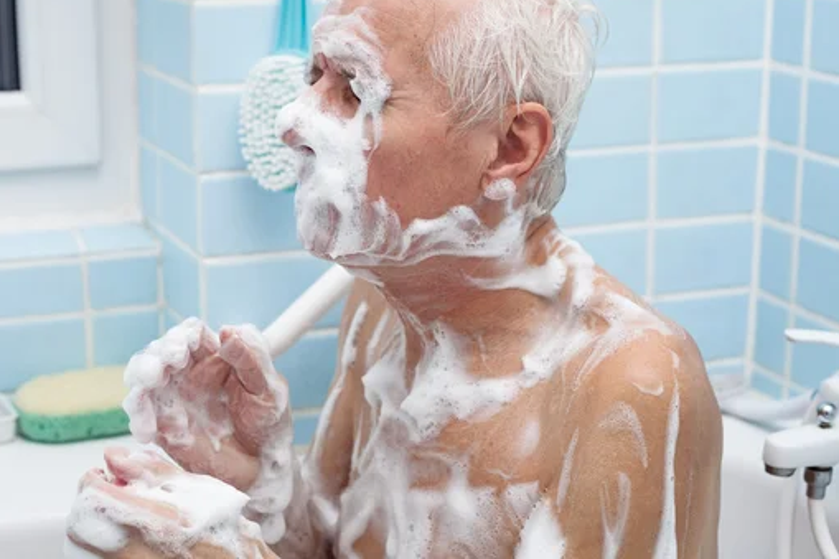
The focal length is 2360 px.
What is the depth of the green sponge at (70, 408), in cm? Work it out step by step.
Endpoints: (14, 404), (126, 390)
Actual span ~ 12.9 cm
Span in the image = sqrt((126 - 14)**2 + (404 - 390)**2) = 113 px
Distance from the camera = focal length * actual span / span in the image = 2360 * 12.9 / 113 = 269.4 cm
